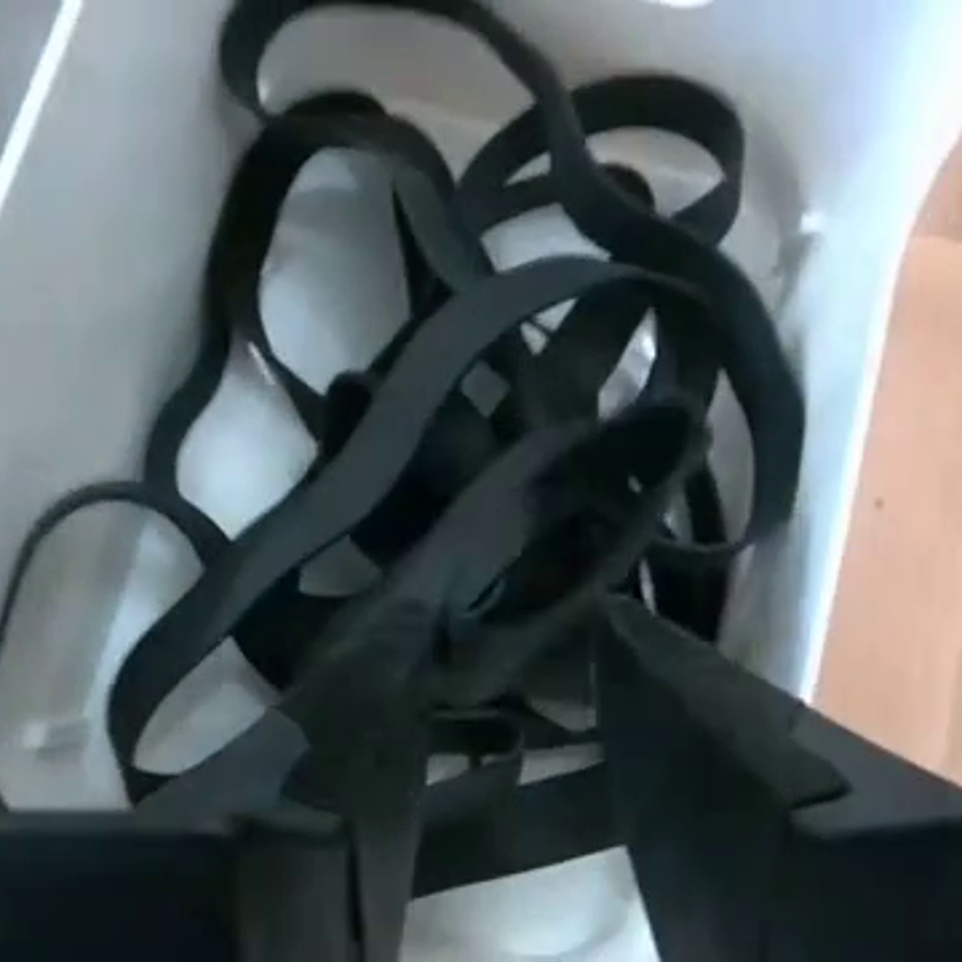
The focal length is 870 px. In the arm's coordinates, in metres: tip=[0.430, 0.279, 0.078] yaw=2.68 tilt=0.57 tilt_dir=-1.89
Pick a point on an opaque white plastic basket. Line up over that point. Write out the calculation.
Opaque white plastic basket: at (853, 78)
Going straight down, the gripper lands at: (523, 650)
Offset right in the picture ~ 0.061 m
Offset up in the picture ~ 0.101 m
Picture right, in the arm's axes = (cos(yaw), sin(yaw)) = (cos(2.68), sin(2.68)) = (-0.895, 0.445)
Picture up, in the arm's axes = (-sin(yaw), cos(yaw)) = (-0.445, -0.895)
Move = offset right * picture right + offset up * picture up = 0.061 * (-0.895, 0.445) + 0.101 * (-0.445, -0.895) = (-0.100, -0.063) m
Goal = tip + move = (0.430, 0.279) + (-0.100, -0.063) = (0.330, 0.216) m
Length of the move = sqrt((-0.100)**2 + (-0.063)**2) = 0.118 m
Lined up already (within 0.02 m)? 0.118 >= 0.02, so no
